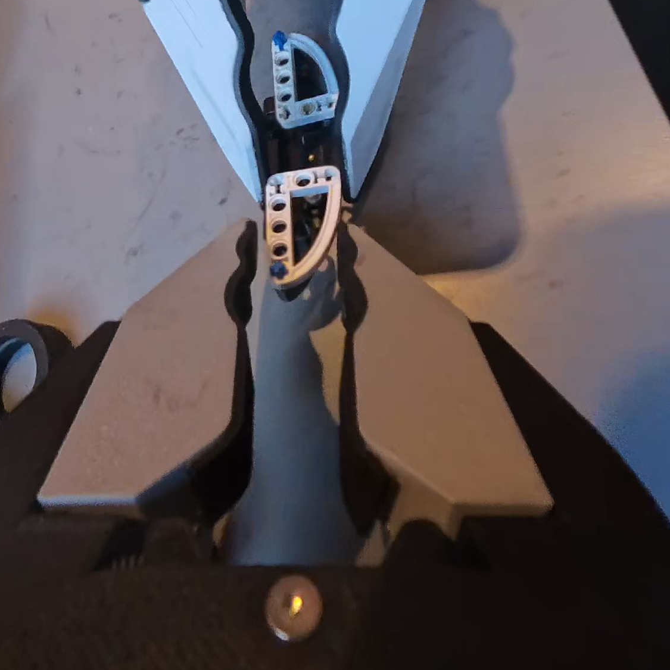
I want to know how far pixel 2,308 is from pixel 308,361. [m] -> 0.136 meters
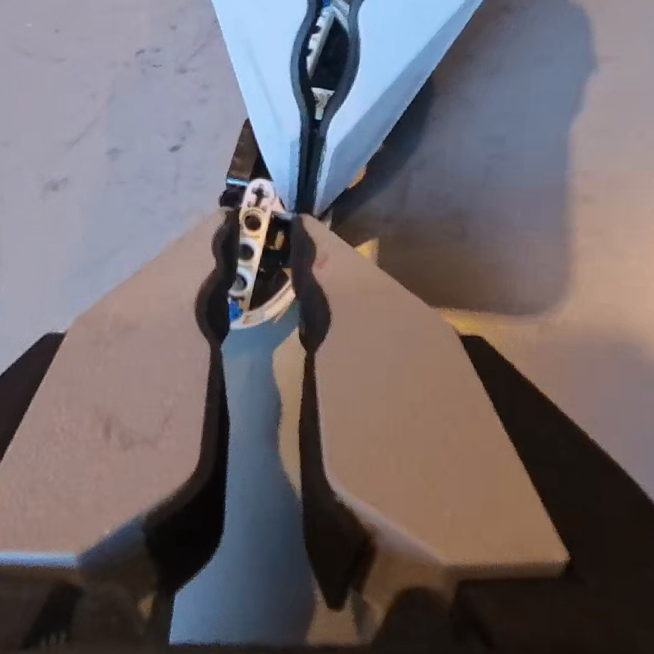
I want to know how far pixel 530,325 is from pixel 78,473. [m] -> 0.117 meters
